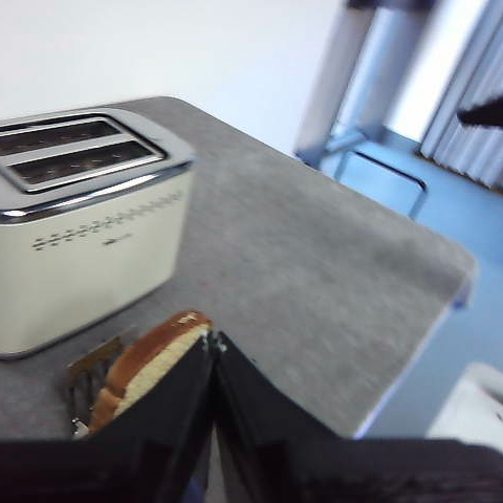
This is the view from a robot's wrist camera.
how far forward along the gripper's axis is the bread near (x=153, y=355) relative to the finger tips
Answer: Roughly 184 mm ahead of the tips.
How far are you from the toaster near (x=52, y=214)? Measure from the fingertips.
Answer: Approximately 293 mm.
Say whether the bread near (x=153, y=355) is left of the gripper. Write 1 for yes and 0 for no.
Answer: 1
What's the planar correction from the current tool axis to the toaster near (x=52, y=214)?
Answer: Shift 129 mm left and 34 mm down.
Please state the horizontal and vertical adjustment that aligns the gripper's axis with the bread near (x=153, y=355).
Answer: You'd move 43 mm left and 115 mm down.
